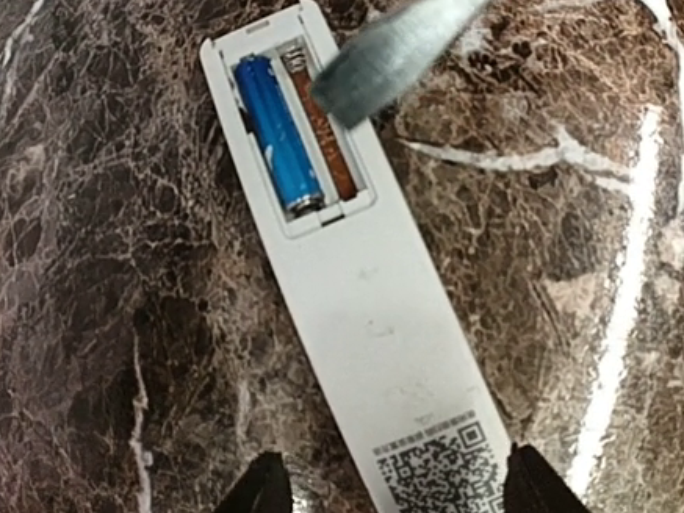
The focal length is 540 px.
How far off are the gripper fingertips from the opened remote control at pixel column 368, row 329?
35 mm

